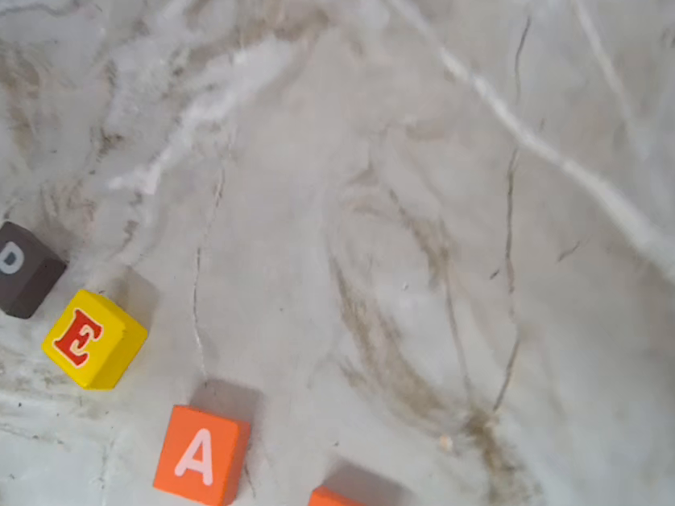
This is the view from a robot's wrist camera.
Prompt: Does the cube at (96, 338) fit in 2 cm of space side to side?
Response: no

Prompt: Compute the depth of the block at (15, 271) in camera coordinates.
Response: Estimated at 23.8 cm.

